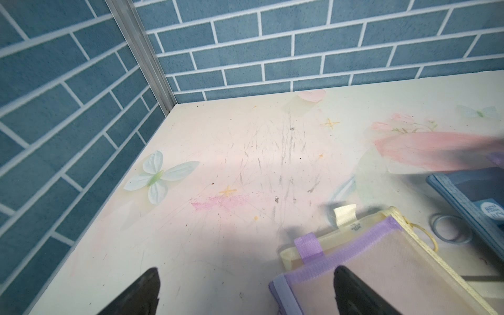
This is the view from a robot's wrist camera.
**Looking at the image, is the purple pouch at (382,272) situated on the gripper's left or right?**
Right.

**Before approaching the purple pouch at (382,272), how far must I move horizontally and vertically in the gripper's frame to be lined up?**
11.5 centimetres to the right / 5.2 centimetres down.

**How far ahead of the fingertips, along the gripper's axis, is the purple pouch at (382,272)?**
About 3.3 centimetres.

